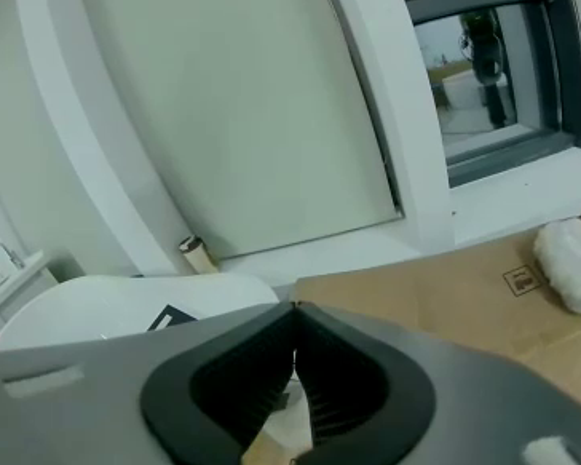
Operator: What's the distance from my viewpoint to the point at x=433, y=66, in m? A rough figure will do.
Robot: Approximately 0.68 m.
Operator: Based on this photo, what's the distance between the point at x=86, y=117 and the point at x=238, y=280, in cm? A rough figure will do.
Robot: approx 70 cm
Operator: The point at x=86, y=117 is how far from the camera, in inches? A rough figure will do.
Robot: The camera is 23 in from the point at x=86, y=117.
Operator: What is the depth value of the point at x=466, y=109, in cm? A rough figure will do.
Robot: Looks like 79 cm.
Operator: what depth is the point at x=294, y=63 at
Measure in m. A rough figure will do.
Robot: I'd estimate 0.56 m.
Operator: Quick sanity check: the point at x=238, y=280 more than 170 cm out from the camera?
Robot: No
